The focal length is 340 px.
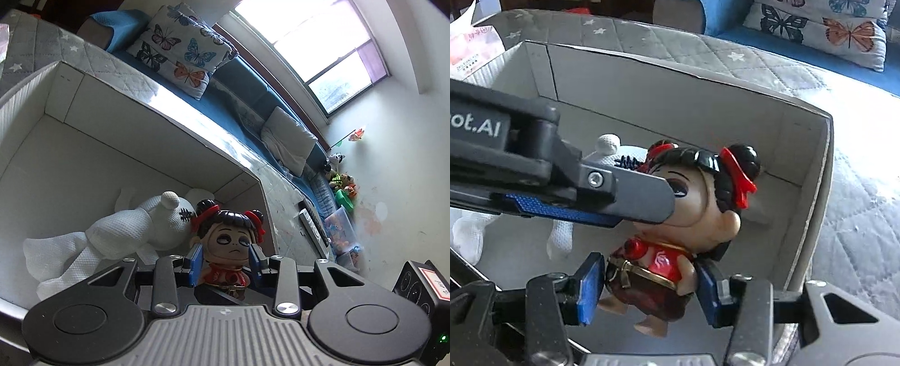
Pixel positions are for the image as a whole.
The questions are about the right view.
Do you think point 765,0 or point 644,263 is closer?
point 644,263

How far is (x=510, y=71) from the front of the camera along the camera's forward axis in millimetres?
272

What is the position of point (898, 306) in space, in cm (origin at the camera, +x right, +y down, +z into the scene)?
(14.3, 7.7, 17.3)

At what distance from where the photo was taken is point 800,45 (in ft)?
3.274

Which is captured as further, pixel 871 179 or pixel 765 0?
pixel 765 0

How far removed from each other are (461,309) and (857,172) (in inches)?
10.99

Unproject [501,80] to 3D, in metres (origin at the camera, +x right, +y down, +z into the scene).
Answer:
(-0.153, -0.091, 0.266)

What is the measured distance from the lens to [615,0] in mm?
2214

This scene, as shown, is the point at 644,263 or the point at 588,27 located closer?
the point at 644,263

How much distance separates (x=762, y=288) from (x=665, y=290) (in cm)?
4.0

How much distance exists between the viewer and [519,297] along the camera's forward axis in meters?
0.083

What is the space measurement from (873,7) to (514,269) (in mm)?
1126

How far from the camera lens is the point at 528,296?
79mm

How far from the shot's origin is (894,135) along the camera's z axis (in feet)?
0.959

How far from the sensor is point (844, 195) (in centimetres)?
23.9

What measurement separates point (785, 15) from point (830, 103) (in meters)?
0.838

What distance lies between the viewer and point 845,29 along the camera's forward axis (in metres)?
0.890
